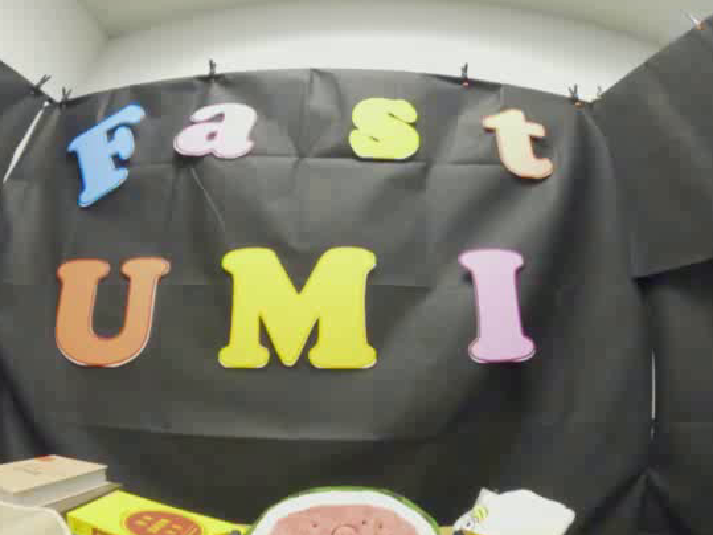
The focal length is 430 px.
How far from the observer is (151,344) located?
2.934 feet

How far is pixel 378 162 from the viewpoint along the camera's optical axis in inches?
42.13

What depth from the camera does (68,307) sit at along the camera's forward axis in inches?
35.95

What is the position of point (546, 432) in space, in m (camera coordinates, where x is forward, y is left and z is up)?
(0.848, -0.448, -0.421)

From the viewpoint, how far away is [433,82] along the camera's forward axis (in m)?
1.169

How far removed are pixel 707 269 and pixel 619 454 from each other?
55.1 centimetres

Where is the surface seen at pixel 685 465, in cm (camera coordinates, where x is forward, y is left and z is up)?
(64.5, -76.3, -46.6)

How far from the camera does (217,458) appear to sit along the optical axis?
80.5cm

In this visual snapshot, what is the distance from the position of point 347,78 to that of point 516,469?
1.289 metres

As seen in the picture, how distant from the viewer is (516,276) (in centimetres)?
96.8

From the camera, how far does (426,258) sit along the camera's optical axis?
0.986 meters

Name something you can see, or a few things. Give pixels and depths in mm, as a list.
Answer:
- small bag [516,518]: 501 mm
- watermelon plush [343,527]: 513 mm
- flat box [147,525]: 492 mm
- book [36,478]: 481 mm

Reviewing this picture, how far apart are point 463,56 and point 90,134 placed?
1218 mm

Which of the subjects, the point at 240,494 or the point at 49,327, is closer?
the point at 240,494

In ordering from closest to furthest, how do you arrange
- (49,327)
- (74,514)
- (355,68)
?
(74,514)
(49,327)
(355,68)

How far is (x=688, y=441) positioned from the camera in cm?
66.4

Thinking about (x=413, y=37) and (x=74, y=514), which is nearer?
(x=74, y=514)

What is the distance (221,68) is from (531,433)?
1520mm
